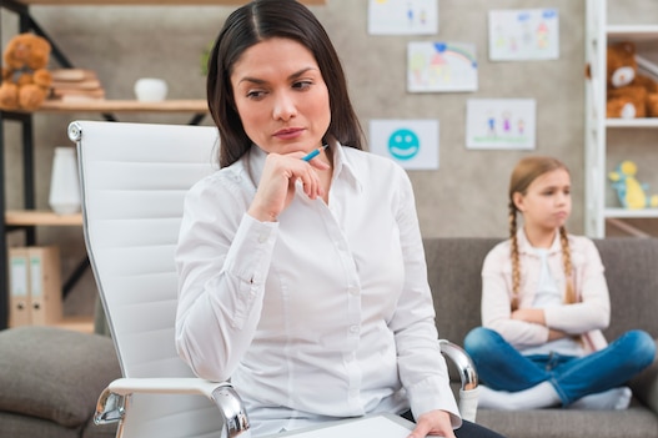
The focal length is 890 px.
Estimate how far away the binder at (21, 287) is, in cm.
379.5
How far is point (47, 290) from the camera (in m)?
3.807
